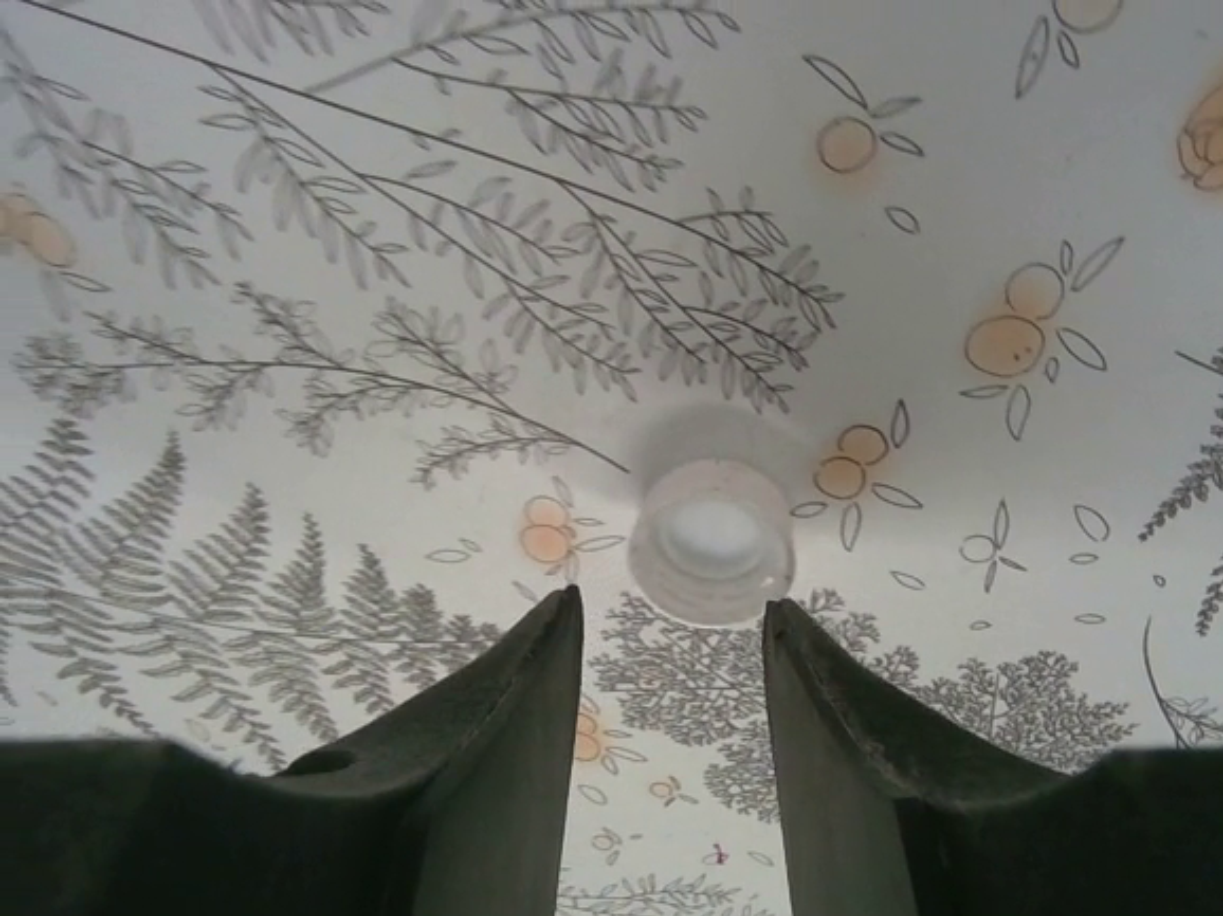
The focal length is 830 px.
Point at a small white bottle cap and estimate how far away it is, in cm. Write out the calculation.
Position in the image: (712, 551)
Edges: (629, 542), (790, 542)
Size in the image = 790 − 629 = 161 px
Real size ≈ 3.2 cm
Depth = focal length × real size ÷ size in the image = 830 × 3.2 ÷ 161 = 16.5 cm
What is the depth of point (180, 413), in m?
0.166
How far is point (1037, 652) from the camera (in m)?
0.174
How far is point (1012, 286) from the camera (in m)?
0.136
